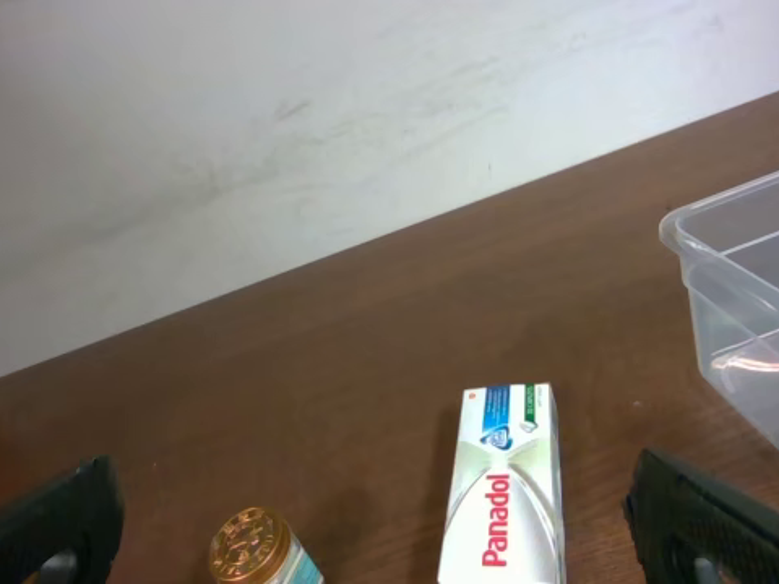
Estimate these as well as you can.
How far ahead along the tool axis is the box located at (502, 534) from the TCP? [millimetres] 92 mm.
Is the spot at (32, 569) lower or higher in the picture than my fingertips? Lower.
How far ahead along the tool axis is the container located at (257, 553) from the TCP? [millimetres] 84 mm.
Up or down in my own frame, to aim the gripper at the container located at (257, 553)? Down.
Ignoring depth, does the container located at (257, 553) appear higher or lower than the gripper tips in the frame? Lower.
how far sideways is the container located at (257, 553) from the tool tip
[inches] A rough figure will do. Left: 2 in.
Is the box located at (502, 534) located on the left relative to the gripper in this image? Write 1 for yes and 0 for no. 0
